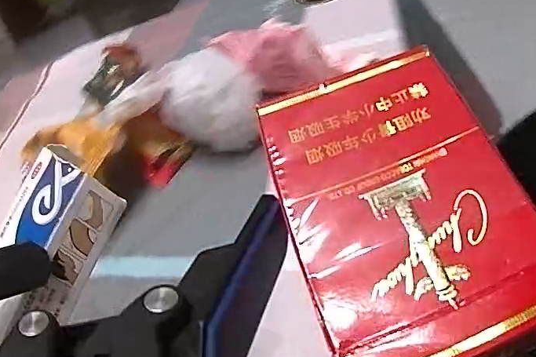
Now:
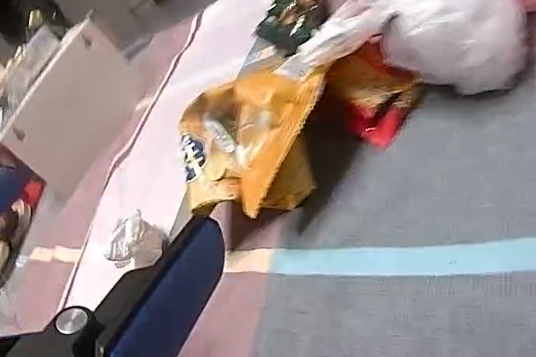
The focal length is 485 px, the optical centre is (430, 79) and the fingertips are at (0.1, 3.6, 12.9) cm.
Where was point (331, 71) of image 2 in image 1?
[129, 126]
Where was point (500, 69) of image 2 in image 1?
[241, 135]
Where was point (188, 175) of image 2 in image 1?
[21, 198]
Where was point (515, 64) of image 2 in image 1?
[253, 132]
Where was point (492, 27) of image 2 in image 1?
[233, 103]
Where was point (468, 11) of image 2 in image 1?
[215, 89]
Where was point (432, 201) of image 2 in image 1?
[186, 229]
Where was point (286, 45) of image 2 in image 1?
[105, 102]
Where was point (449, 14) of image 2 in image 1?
[203, 90]
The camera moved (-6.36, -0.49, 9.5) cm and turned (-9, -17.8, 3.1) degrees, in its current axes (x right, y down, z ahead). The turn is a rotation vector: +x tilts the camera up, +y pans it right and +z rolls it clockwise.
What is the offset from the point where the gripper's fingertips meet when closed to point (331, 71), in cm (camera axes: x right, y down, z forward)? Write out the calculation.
Same point in image 1: (129, 126)
Lens distortion: too large to triangulate
Depth by eye ≈ 29.6 cm
Right of the camera = (x − centre x) × depth / focal length = (331 − 430) × 29.6 / 485 = -6.0 cm
Down from the camera = (y − centre y) × depth / focal length = (71 − 79) × 29.6 / 485 = -0.5 cm
Offset = (right, down, depth) − fingertips = (-6.0, -0.5, 29.6) − (0.1, 3.6, 12.9) = (-6.1, -4.1, 16.7) cm
Between the fingers? no
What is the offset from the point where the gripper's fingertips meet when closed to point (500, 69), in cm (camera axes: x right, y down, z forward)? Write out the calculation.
Same point in image 1: (241, 135)
Lens distortion: too large to triangulate
Depth by eye ≈ 25.1 cm
Right of the camera = (x − centre x) × depth / focal length = (500 − 430) × 25.1 / 485 = 3.6 cm
Down from the camera = (y − centre y) × depth / focal length = (69 − 79) × 25.1 / 485 = -0.5 cm
Offset = (right, down, depth) − fingertips = (3.6, -0.5, 25.1) − (0.1, 3.6, 12.9) = (3.5, -4.1, 12.2) cm
Between the fingers? no
